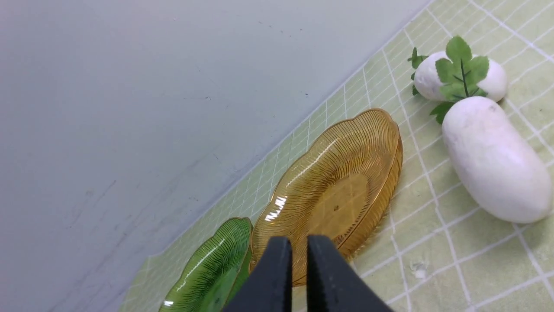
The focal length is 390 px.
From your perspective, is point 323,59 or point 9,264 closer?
point 323,59

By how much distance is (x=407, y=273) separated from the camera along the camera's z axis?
13.15 inches

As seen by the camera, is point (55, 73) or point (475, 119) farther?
point (55, 73)

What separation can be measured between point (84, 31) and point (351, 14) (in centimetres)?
52.1

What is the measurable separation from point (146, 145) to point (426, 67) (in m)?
0.694

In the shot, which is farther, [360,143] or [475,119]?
[360,143]

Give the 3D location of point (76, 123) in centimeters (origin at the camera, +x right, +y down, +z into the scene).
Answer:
(-47.3, -9.0, 89.5)

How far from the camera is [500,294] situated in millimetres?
257

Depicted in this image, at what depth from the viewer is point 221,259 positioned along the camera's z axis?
0.661 metres

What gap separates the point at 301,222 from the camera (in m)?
0.539

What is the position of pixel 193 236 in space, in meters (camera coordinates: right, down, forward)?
(-0.229, 0.182, 0.976)

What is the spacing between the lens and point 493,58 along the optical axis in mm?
436

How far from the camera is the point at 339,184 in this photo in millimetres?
523

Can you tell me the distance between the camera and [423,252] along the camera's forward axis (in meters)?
0.333

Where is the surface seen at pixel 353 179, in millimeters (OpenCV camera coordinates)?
(87, 21, 503)

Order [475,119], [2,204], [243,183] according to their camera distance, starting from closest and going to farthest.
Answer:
[475,119] < [243,183] < [2,204]

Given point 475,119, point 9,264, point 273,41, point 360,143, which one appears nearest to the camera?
point 475,119

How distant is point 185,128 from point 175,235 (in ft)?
1.154

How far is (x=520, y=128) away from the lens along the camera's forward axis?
33.5 centimetres

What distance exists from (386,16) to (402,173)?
1.371 ft

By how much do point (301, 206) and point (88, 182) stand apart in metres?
0.682

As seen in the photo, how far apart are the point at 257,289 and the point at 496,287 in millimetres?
236

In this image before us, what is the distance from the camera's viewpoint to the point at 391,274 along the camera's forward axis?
0.348 meters
